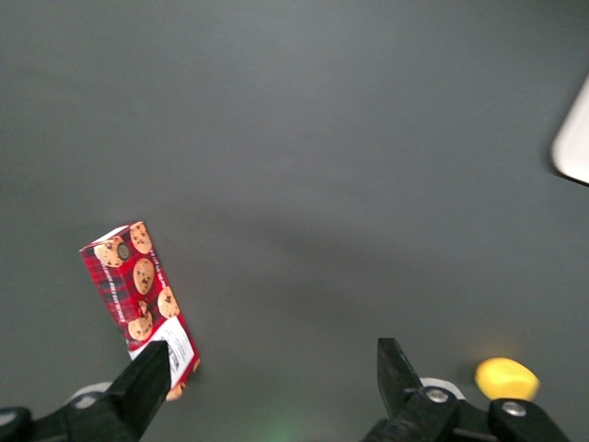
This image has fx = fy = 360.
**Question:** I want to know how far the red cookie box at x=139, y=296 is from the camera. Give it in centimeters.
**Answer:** It's roughly 47.6 centimeters from the lens.

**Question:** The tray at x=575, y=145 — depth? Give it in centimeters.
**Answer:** Approximately 44.9 centimeters.

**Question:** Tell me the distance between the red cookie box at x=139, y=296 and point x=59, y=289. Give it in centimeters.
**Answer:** Close to 16.8 centimeters.

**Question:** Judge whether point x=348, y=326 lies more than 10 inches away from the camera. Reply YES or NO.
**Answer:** YES

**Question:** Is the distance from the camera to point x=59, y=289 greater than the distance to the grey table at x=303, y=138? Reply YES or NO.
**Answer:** YES

